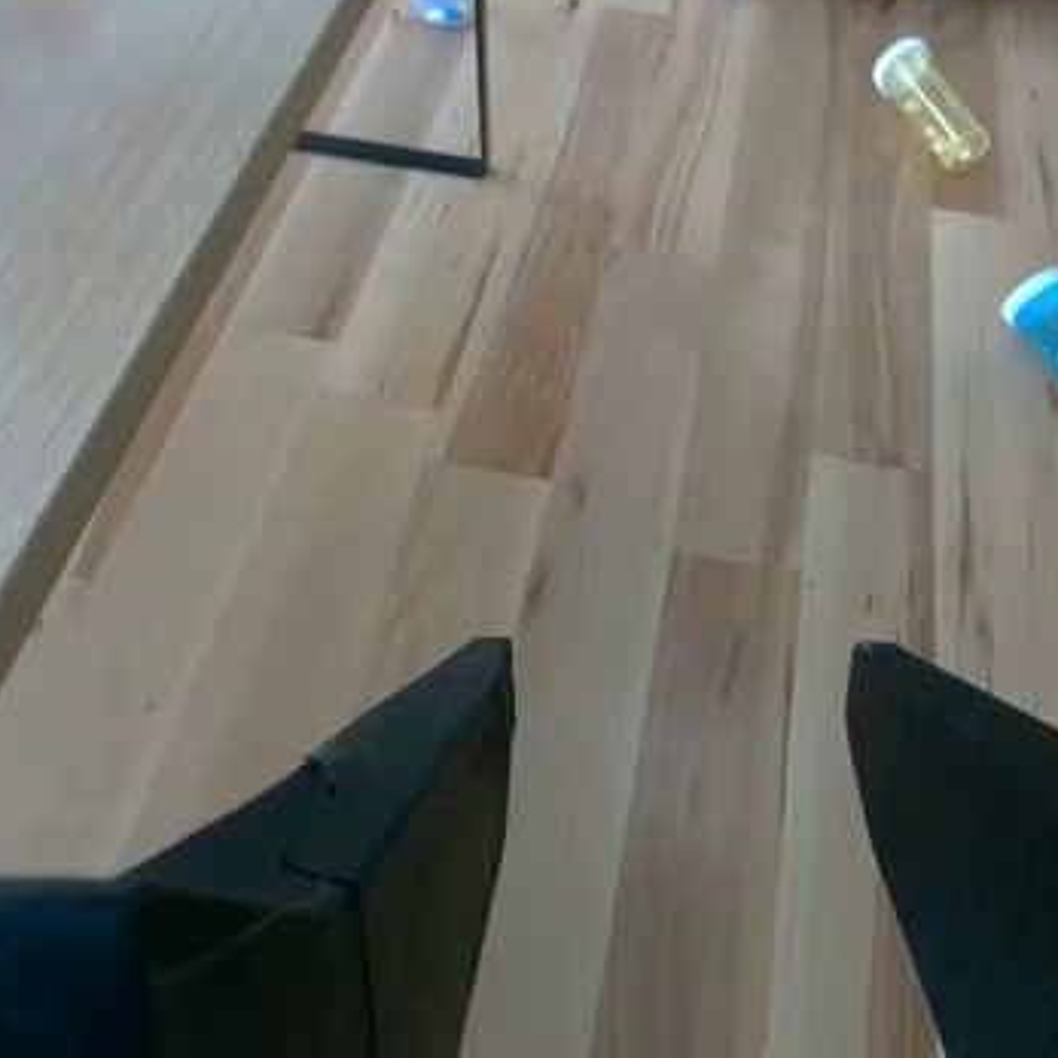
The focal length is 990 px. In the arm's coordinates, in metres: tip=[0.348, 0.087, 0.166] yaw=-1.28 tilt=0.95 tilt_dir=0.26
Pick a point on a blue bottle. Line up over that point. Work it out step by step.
Blue bottle: at (1053, 321)
Going straight down, the gripper lands at: (623, 980)
Gap right in the picture ≈ 0.165 m
Gap up in the picture ≈ 0.227 m
Picture right, in the arm's axes = (cos(yaw), sin(yaw)) = (cos(-1.28), sin(-1.28)) = (0.287, -0.958)
Picture up, in the arm's axes = (-sin(yaw), cos(yaw)) = (0.958, 0.287)
Move = gap right · picture right + gap up · picture up = 0.165 · (0.287, -0.958) + 0.227 · (0.958, 0.287) = (0.265, -0.093) m
Goal = tip + move = (0.348, 0.087) + (0.265, -0.093) = (0.613, -0.006) m
Distance to move = √(0.265² + (-0.093)²) = 0.281 m
Already lined up (within 0.02 m)? 0.281 ≥ 0.02, so no
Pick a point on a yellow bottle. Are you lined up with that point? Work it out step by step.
Yellow bottle: at (913, 83)
Going straight down, the gripper lands at: (623, 980)
Gap right in the picture ≈ 0.134 m
Gap up in the picture ≈ 0.371 m
Picture right, in the arm's axes = (cos(yaw), sin(yaw)) = (cos(-1.28), sin(-1.28)) = (0.287, -0.958)
Picture up, in the arm's axes = (-sin(yaw), cos(yaw)) = (0.958, 0.287)
Move = gap right · picture right + gap up · picture up = 0.134 · (0.287, -0.958) + 0.371 · (0.958, 0.287) = (0.394, -0.022) m
Goal = tip + move = (0.348, 0.087) + (0.394, -0.022) = (0.742, 0.065) m
Distance to move = √(0.394² + (-0.022)²) = 0.395 m
Lined up (within 0.02 m)? 0.395 ≥ 0.02, so no
